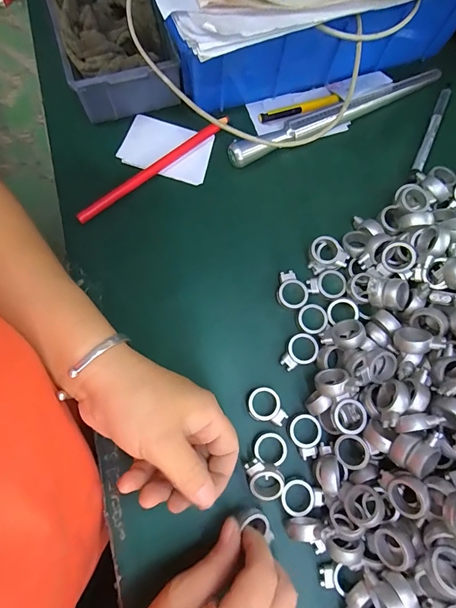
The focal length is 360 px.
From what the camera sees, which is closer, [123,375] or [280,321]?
[123,375]

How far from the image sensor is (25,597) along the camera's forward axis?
0.187 meters

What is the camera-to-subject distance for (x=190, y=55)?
285mm

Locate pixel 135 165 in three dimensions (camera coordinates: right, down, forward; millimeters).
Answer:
(-87, -130, 343)

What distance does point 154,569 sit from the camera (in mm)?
271

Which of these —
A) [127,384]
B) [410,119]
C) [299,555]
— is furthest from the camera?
[410,119]

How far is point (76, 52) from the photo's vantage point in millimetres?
292

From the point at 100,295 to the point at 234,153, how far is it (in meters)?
0.174

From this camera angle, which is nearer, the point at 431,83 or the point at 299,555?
the point at 299,555

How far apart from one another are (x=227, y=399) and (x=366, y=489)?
4.73 inches

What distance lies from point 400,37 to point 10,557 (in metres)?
0.481

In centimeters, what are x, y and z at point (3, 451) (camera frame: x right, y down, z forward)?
(-11.6, 7.6, 18.8)

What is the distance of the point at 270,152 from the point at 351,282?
0.147 m

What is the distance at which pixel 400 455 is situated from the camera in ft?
0.828

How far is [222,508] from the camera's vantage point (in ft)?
0.920

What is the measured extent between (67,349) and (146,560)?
0.175m

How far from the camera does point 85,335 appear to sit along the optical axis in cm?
22.7

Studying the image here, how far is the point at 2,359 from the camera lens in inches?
7.51

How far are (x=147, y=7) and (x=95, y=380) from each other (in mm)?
335

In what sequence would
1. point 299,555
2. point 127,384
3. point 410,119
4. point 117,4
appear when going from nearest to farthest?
point 127,384
point 299,555
point 117,4
point 410,119

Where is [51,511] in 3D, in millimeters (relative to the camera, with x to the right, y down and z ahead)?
(-104, 122, 214)

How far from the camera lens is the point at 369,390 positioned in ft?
0.918

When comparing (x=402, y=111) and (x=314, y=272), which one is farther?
(x=402, y=111)
